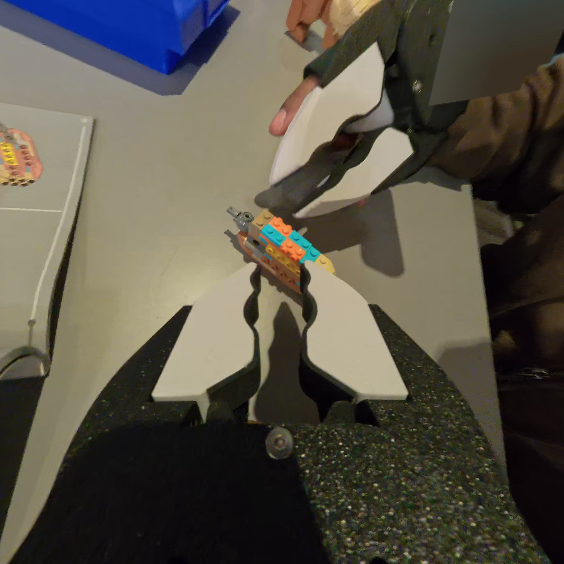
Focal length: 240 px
[request] Can you estimate how far the surface at (x=7, y=392) is from the surface at (x=263, y=350)? Tell me briefly.
[reply] distance from the surface at (x=263, y=350) to the surface at (x=7, y=392) is roughly 134 millimetres
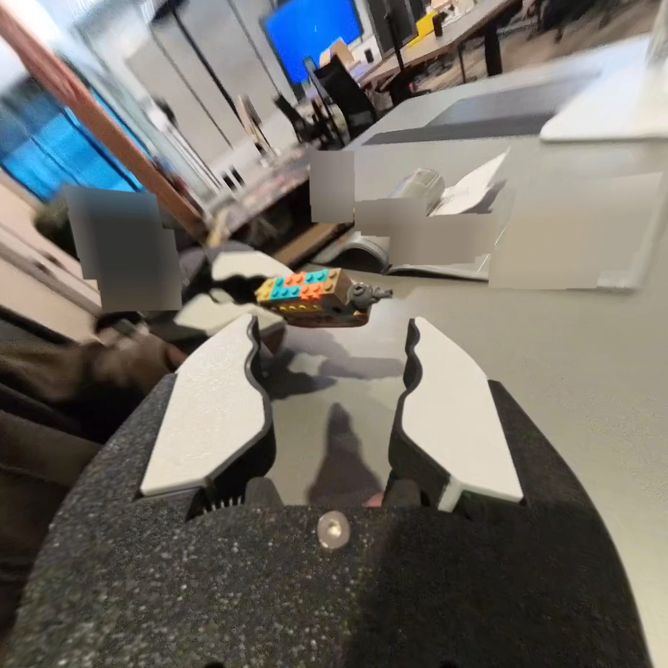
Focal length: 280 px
[request] Can you estimate how far the surface at (x=663, y=35) is from the surface at (x=14, y=93)? Tell me briefly.
[reply] distance from the surface at (x=14, y=93) to the surface at (x=663, y=35) is roughly 5509 millimetres
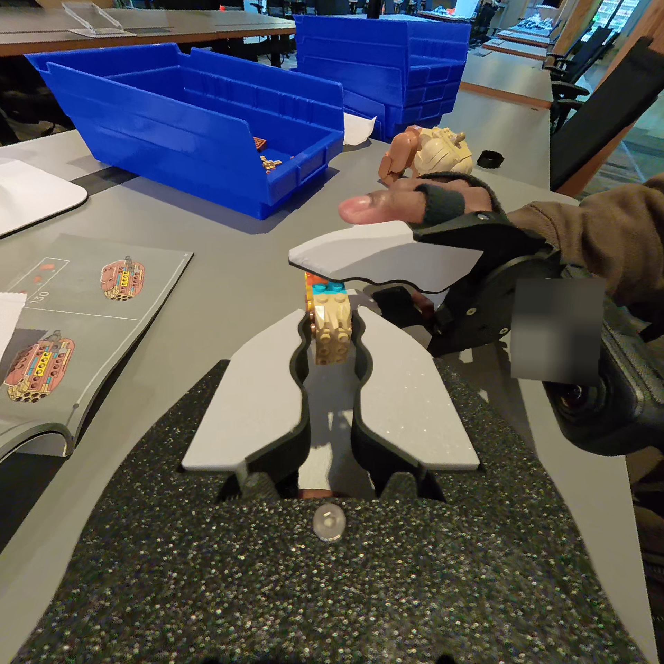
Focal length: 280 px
[request] Can you estimate how far the surface at (x=527, y=220) is from the surface at (x=152, y=211)? Tell me briefly.
[reply] distance from the surface at (x=152, y=211) to the surface at (x=527, y=220) is roughly 379 millimetres
